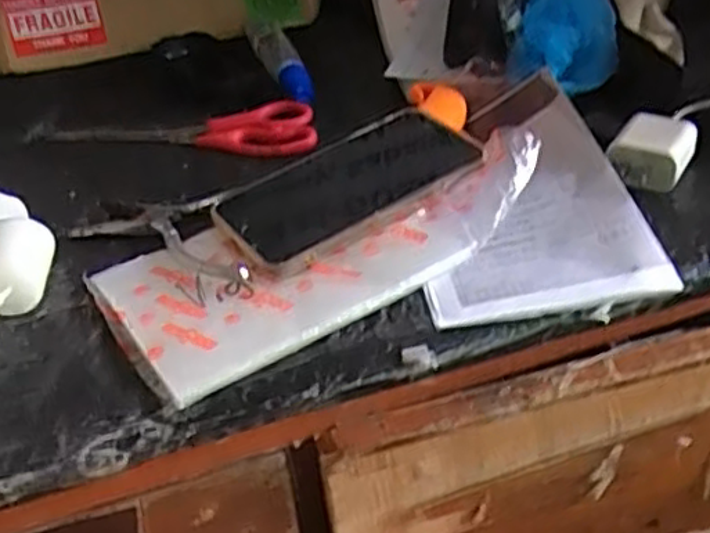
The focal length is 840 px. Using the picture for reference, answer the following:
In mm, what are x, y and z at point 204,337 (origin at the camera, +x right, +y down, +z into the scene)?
(-75, 35, 415)

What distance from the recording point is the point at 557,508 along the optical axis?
1.467 ft

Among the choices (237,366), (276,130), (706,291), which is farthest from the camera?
(276,130)

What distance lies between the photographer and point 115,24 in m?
0.731

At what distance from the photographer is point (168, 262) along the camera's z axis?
464mm

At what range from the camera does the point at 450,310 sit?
1.401 feet

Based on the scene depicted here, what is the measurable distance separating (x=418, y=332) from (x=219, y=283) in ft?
0.363

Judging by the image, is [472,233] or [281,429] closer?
[281,429]

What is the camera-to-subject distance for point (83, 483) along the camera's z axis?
37.2 centimetres

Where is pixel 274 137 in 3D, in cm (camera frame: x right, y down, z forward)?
(-5.6, -9.0, 58.1)

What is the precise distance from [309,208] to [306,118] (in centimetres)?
15.0

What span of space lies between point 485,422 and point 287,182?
183 millimetres

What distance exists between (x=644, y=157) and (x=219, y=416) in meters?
0.296

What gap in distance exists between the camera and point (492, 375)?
17.07 inches

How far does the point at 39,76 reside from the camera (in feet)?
2.292

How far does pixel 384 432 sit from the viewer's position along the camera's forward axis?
412 mm

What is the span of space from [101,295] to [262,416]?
12.3cm

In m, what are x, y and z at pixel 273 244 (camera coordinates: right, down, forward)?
(-0.045, -0.012, 0.456)

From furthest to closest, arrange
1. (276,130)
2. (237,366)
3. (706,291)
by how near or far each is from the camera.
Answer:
(276,130), (706,291), (237,366)

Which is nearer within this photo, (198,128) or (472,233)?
(472,233)

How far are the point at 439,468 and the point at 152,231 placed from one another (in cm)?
21.6

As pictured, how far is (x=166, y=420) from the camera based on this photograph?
1.250 feet

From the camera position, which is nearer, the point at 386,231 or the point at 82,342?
the point at 82,342
